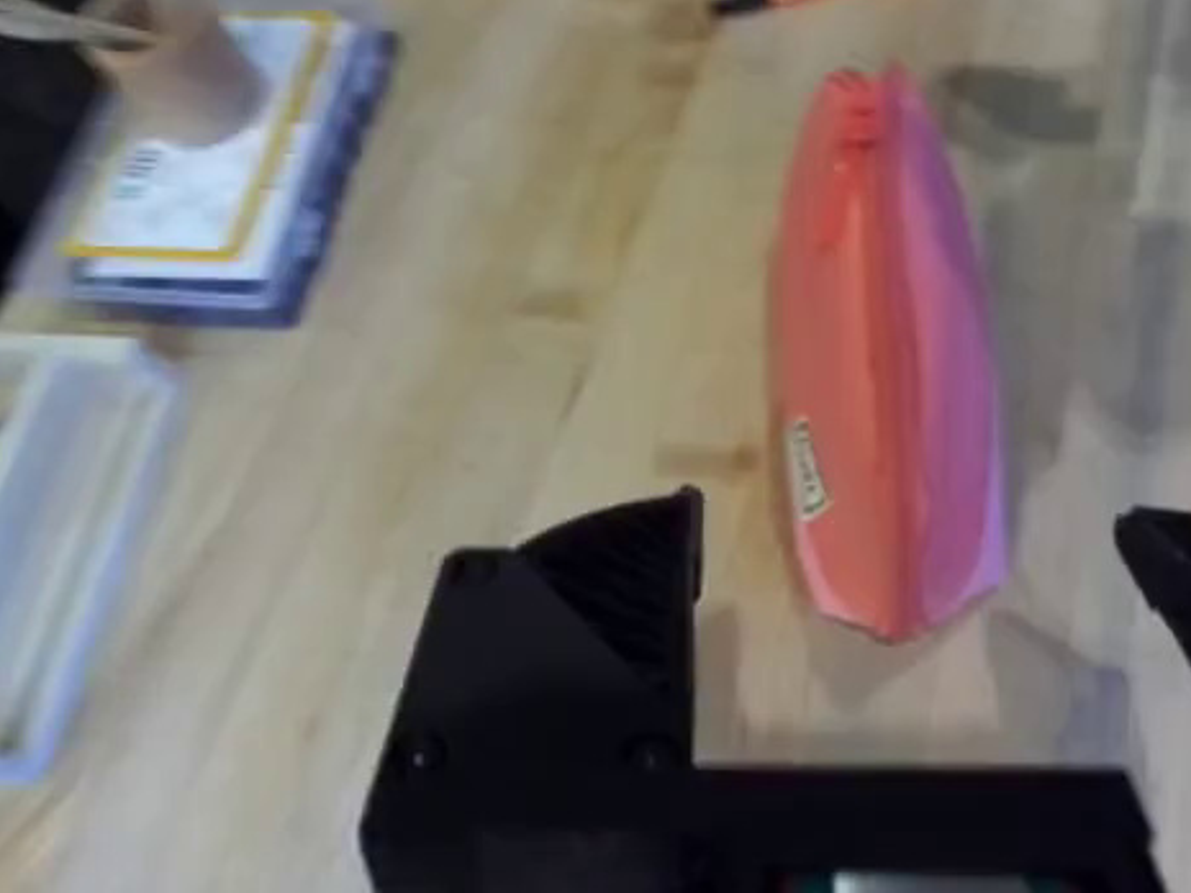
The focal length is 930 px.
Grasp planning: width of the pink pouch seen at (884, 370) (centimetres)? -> approx. 8.0 centimetres
